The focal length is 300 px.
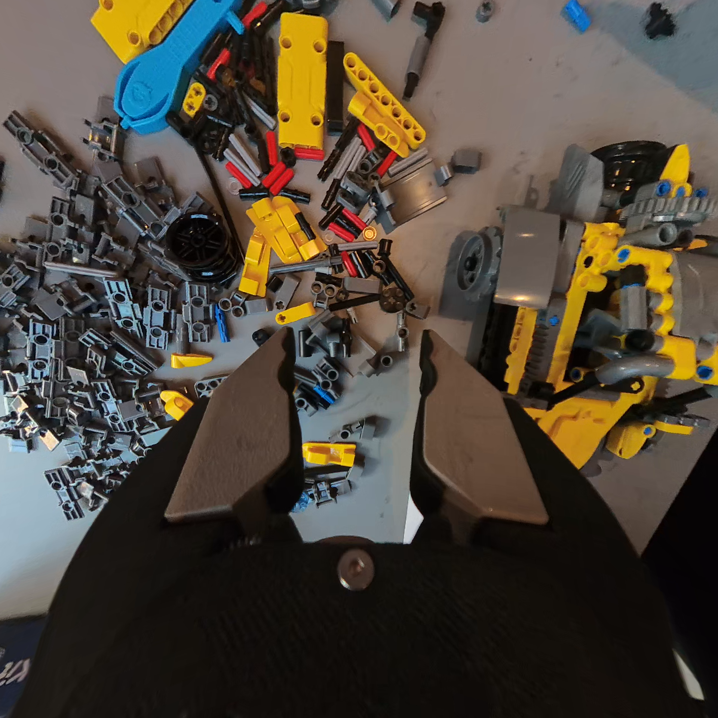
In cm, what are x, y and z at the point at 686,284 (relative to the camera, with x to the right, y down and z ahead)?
(11.7, -2.7, 10.8)

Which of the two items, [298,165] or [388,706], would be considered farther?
[298,165]

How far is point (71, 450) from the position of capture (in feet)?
0.64

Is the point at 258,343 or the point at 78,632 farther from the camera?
the point at 258,343

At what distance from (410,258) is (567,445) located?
13.5 centimetres

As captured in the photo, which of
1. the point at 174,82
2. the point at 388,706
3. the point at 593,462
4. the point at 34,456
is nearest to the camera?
the point at 388,706

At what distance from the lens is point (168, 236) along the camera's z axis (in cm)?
15.3

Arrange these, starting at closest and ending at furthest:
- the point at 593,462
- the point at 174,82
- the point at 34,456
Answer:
the point at 174,82, the point at 593,462, the point at 34,456

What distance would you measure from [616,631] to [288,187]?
0.669 feet

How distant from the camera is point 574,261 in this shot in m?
0.14

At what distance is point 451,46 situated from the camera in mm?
160

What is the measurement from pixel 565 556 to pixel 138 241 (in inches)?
8.72

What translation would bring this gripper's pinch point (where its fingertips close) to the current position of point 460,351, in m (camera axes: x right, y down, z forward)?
(0.067, 0.010, 0.045)

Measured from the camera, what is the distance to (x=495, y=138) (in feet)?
0.56

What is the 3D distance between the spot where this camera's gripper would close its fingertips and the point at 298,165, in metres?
0.10

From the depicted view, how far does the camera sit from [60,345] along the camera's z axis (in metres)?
0.17

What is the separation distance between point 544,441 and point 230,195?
191 mm

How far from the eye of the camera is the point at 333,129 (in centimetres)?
16.4

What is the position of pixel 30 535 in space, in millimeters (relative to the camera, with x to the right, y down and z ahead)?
(-230, 124, 211)

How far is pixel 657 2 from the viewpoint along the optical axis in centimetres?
15.9

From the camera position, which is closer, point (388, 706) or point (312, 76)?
point (388, 706)

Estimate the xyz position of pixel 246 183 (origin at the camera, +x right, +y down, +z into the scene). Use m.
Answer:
(-0.062, -0.097, 0.166)

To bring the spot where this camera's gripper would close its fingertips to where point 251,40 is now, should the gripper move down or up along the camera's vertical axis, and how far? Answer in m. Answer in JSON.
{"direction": "up", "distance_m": 0.145}

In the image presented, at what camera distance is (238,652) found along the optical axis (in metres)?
0.04

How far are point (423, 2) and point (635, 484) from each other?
33.4 centimetres

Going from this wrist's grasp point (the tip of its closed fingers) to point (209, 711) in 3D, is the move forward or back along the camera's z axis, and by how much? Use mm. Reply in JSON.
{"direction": "back", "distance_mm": 115}

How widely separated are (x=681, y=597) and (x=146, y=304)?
0.50 meters
